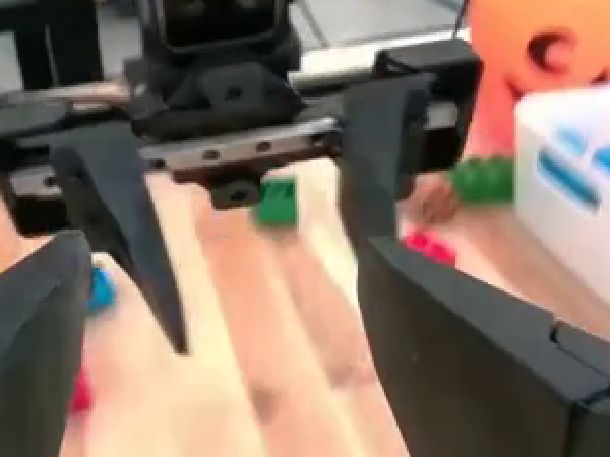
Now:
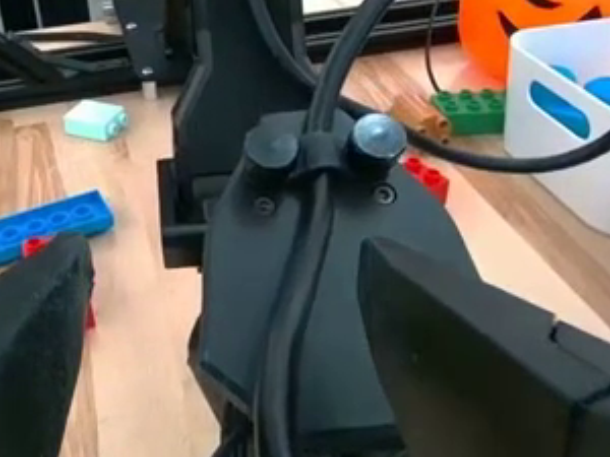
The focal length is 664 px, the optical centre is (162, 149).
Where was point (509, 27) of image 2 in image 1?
[516, 93]
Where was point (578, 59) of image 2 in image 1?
[587, 128]
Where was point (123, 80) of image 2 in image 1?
hidden
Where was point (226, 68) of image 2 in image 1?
moved
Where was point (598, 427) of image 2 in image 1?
on the gripper
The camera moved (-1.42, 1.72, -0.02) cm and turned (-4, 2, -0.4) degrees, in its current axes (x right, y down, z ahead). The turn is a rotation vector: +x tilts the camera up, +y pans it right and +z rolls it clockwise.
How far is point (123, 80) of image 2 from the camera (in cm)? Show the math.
Match in image 1: hidden, so can't triangulate
Depth by eye ~ 58.7 cm
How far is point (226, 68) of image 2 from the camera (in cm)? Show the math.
Match in image 1: it moved, so can't triangulate
Depth by eye ~ 23.4 cm
